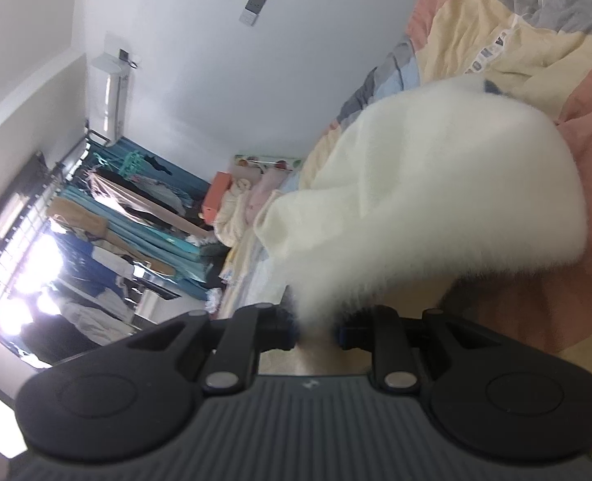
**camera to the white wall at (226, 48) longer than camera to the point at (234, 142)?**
Nope

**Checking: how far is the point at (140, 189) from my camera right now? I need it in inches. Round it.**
~71 inches

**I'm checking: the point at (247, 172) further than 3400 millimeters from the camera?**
Nope

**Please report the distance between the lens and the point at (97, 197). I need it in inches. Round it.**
~69 inches

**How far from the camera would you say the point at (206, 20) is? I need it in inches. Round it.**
~54 inches

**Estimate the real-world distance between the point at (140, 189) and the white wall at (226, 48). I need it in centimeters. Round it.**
~104 centimeters

